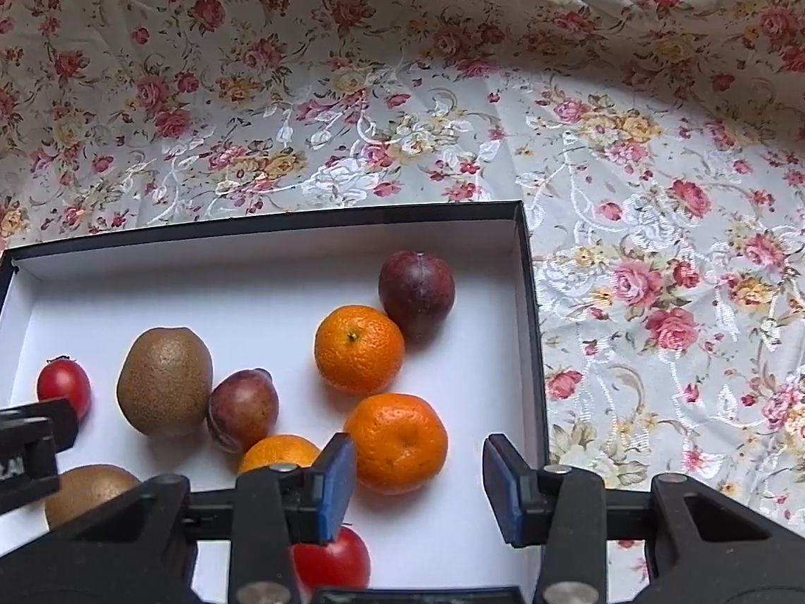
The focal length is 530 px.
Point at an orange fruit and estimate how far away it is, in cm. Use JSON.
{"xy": [400, 438], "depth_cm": 20.2}
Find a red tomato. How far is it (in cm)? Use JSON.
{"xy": [60, 381], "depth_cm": 23.2}
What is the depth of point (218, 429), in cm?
21.3
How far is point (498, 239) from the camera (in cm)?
25.4
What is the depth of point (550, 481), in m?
0.096
